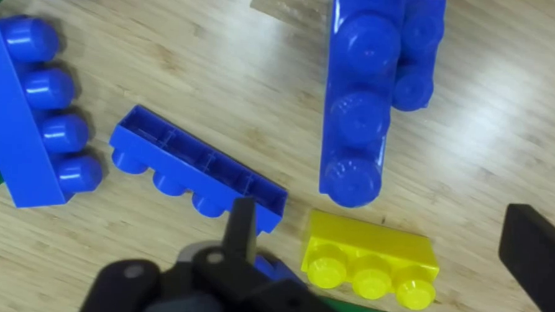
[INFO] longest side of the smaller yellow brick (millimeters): 96
